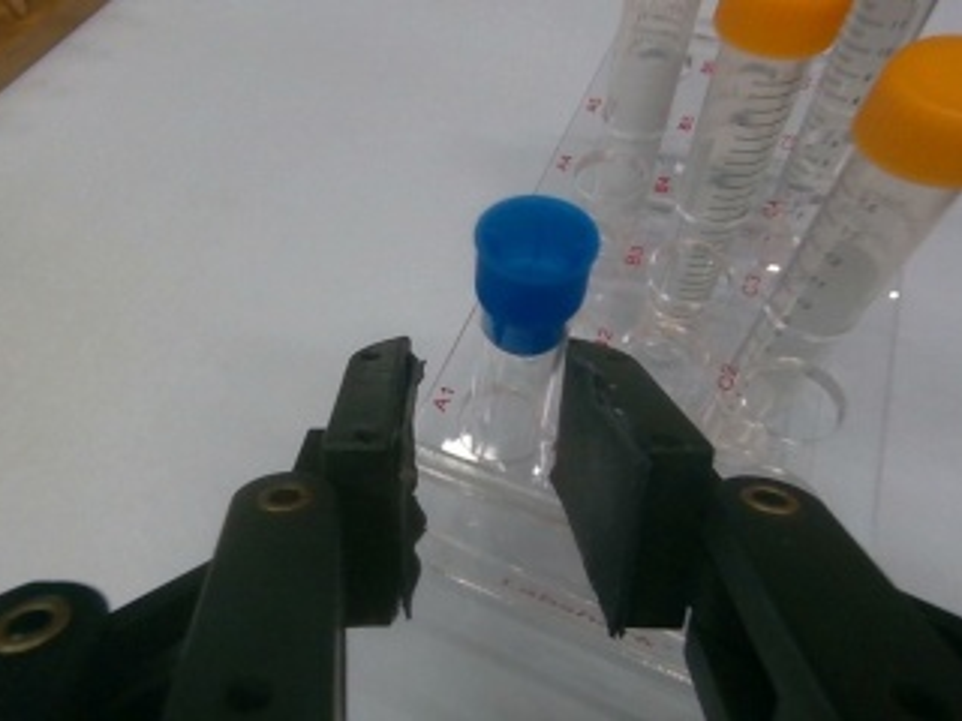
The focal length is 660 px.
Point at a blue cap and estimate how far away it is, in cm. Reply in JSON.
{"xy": [536, 232], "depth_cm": 8.7}
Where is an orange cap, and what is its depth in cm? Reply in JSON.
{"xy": [960, 100], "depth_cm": 8.6}
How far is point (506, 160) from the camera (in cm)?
26.6
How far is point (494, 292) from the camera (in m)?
0.088
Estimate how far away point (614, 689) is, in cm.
15.8
